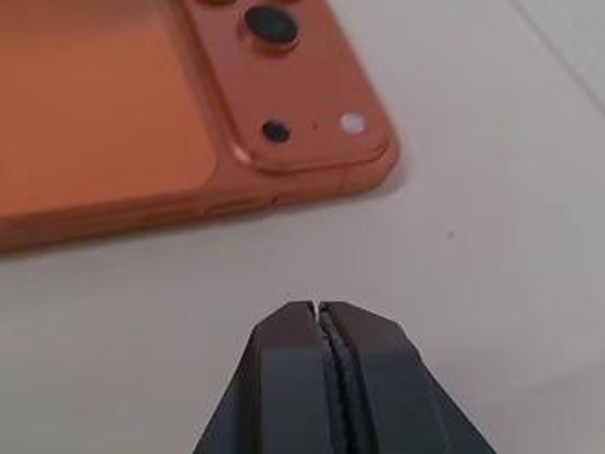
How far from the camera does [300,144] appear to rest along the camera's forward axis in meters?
0.174

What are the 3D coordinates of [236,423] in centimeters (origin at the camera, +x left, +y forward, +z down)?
(0.6, 6.9, 1.9)

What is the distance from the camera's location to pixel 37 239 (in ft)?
0.472

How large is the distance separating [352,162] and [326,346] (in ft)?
0.336

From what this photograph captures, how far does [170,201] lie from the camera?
0.516 ft

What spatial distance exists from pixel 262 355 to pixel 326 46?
0.136m

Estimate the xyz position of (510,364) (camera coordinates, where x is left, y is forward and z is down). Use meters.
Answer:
(-0.046, 0.161, 0.031)

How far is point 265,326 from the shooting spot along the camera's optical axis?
83 millimetres

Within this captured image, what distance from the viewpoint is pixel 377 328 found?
3.22 inches

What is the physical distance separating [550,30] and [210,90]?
0.121 m

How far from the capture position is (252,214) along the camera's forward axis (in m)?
0.167

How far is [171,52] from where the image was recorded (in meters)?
0.182

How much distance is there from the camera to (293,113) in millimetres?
179

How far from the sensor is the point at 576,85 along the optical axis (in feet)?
0.746

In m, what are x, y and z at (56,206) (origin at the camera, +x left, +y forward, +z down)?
(0.051, 0.147, -0.004)

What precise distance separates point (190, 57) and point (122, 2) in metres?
0.023

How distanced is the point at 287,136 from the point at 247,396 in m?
0.112
